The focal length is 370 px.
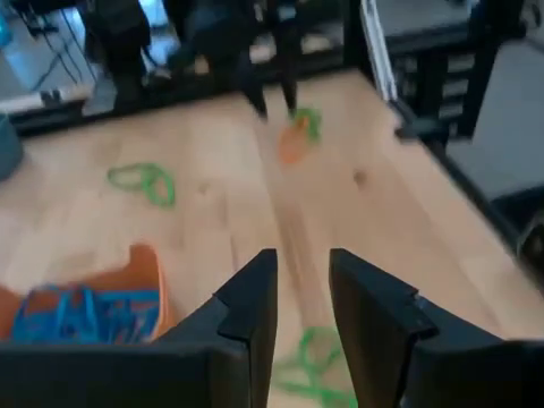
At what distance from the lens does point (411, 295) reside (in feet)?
0.25

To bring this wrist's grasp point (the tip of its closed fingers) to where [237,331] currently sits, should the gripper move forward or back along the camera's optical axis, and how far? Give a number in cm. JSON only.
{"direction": "back", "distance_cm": 4.9}

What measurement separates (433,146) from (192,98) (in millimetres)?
366

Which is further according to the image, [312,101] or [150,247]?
[312,101]

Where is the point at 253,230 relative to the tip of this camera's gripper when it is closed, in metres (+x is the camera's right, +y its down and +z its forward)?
(-0.028, 0.006, 0.256)

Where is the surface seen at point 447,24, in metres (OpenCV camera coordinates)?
(0.297, -0.305, 0.621)

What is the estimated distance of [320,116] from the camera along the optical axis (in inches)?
19.88

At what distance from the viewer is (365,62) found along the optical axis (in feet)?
1.86

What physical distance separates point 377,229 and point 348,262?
26.2 centimetres

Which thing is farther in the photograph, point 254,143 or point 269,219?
point 254,143

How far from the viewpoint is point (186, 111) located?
1.866ft

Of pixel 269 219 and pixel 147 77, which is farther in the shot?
pixel 147 77

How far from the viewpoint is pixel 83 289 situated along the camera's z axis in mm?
301

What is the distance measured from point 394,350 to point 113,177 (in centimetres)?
46.5

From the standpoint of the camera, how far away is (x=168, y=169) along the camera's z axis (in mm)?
463

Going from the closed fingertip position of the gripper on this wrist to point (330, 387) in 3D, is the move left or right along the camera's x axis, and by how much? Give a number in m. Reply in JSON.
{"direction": "right", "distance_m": 0.030}

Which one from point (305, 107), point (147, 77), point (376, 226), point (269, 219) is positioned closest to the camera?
point (376, 226)

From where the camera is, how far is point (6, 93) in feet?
10.08

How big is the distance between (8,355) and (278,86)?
589 millimetres

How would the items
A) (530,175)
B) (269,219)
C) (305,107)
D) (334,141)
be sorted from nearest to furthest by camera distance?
(269,219) < (334,141) < (305,107) < (530,175)

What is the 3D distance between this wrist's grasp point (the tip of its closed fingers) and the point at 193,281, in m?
0.24

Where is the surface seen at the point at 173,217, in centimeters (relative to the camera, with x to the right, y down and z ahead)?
(-10.6, 1.4, 39.7)

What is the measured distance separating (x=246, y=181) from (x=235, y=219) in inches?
2.35

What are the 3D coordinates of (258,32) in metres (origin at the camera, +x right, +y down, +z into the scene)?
(-0.012, -0.161, 0.345)

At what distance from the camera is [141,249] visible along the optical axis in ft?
0.96

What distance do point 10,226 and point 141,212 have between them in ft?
0.53

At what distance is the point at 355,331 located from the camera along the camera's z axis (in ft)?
0.28
